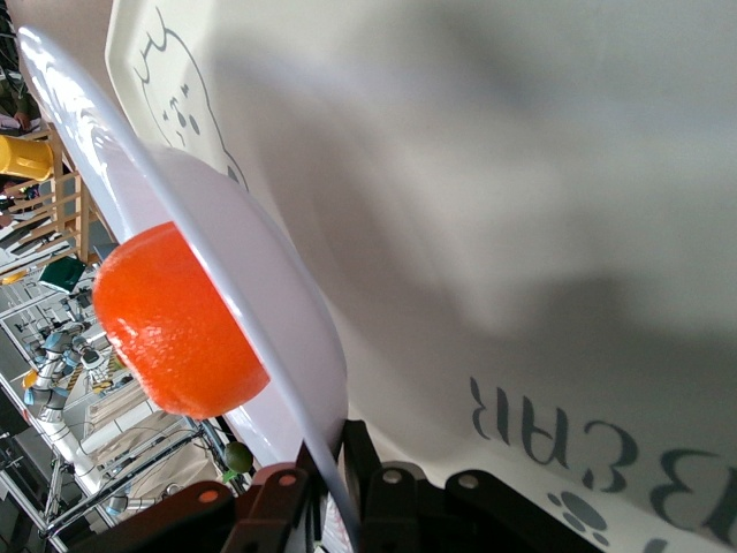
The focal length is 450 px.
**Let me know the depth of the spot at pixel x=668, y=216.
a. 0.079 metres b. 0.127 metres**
a

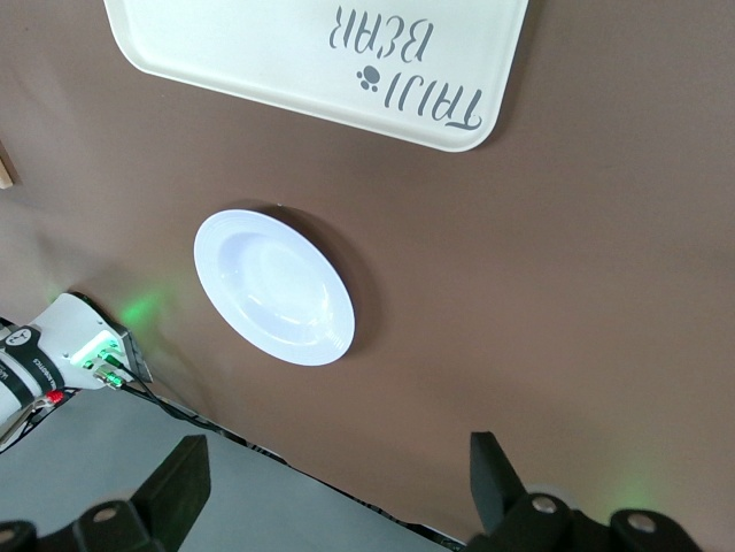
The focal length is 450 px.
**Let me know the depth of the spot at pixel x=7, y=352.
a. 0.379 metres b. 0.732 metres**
b

